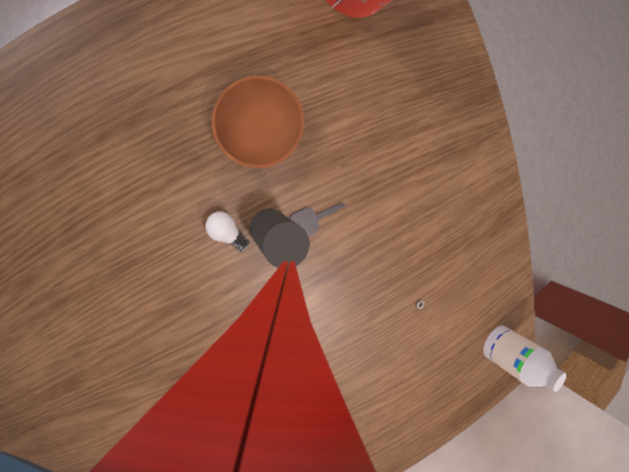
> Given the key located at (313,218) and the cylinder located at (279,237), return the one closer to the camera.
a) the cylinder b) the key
a
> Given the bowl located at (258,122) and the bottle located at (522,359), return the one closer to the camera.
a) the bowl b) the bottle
a
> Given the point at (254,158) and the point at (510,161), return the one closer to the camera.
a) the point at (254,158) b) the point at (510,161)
a
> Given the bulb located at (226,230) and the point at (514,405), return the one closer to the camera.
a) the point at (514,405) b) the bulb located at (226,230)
b
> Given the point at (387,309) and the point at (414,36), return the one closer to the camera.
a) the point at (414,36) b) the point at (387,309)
a
